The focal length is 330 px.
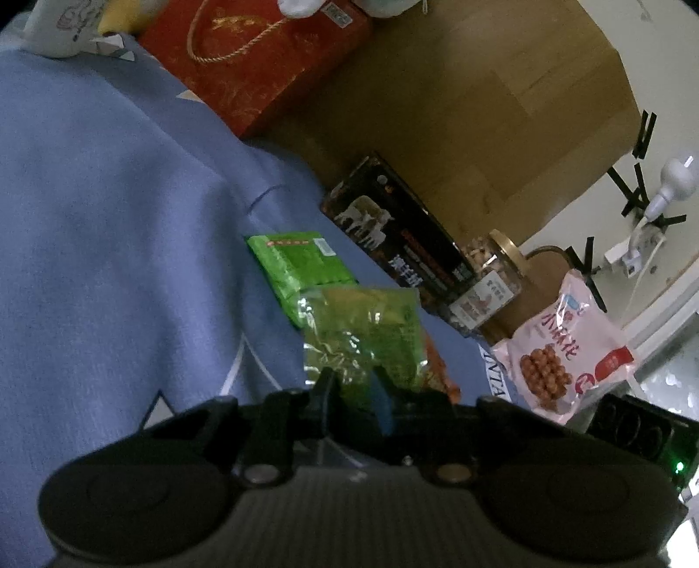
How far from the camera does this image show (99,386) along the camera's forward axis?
0.081 m

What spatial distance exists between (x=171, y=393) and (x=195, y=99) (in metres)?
0.304

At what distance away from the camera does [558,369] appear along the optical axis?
47.8 centimetres

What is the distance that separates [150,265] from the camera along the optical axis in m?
0.129

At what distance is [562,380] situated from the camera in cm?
47.3

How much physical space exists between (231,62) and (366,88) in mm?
194

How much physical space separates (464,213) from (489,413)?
1.460 feet

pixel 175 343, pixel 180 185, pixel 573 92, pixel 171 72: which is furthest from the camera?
pixel 573 92

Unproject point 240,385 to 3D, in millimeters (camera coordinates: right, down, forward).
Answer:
(-51, 37, 129)

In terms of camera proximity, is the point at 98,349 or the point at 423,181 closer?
the point at 98,349

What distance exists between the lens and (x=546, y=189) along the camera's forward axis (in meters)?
0.444

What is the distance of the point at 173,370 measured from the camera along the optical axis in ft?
0.363

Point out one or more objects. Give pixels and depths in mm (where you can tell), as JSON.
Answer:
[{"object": "clear-green packet", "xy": [362, 341]}, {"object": "wooden board", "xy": [480, 109], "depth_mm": 385}, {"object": "blue cloth", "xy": [109, 218], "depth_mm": 121}, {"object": "opaque green packet", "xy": [297, 266], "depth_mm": 196}]

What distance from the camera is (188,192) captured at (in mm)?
178

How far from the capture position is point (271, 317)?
17.7 cm

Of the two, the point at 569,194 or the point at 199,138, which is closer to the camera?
the point at 199,138

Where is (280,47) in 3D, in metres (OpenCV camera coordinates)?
(-0.080, -0.257, 0.253)

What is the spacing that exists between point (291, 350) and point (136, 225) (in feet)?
0.352
